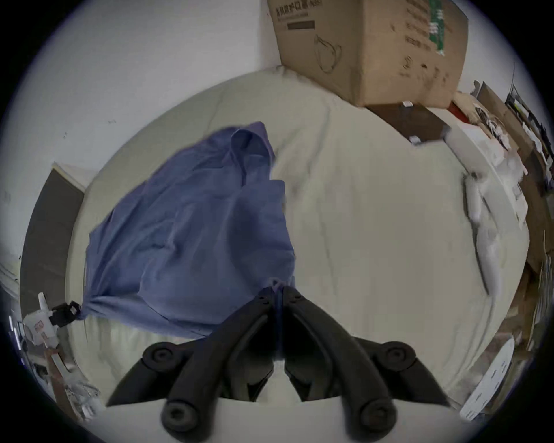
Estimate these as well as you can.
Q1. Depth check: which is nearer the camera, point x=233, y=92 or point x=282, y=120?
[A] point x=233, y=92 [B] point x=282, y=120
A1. B

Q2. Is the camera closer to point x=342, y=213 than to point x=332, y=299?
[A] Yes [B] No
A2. B

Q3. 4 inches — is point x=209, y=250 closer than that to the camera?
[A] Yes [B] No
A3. B

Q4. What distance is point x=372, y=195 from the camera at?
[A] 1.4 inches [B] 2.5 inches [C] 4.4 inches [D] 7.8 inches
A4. D

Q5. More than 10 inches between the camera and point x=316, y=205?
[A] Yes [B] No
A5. B

